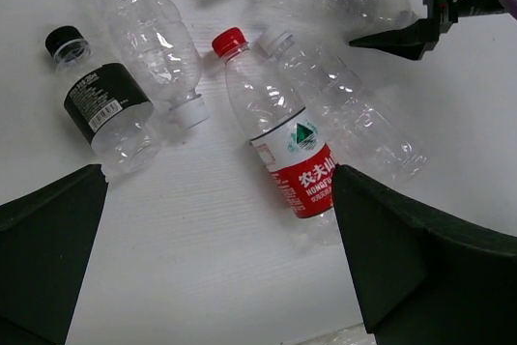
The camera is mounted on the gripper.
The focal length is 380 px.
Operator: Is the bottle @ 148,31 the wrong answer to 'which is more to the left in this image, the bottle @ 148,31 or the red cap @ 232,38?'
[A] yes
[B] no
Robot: B
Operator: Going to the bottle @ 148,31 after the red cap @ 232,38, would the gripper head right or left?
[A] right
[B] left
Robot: B
